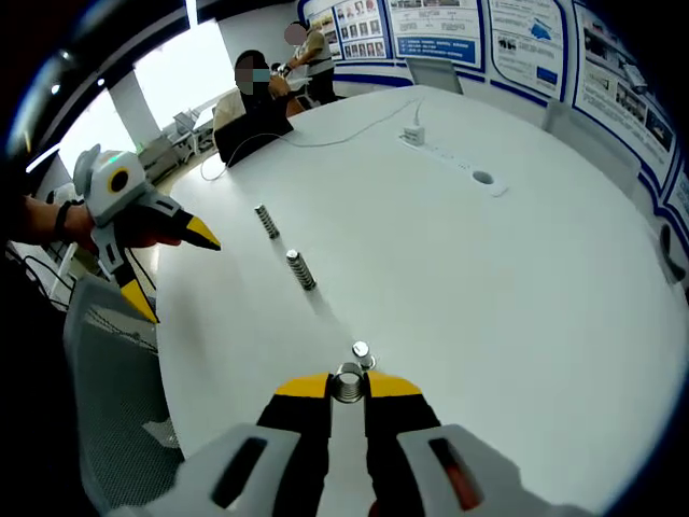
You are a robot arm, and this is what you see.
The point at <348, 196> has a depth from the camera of 338 millimetres.
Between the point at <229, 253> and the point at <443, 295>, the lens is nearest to the point at <443, 295>.
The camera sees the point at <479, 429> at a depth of 139 millimetres.
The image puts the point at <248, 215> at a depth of 358 millimetres.
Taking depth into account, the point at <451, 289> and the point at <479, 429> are 150 millimetres apart.
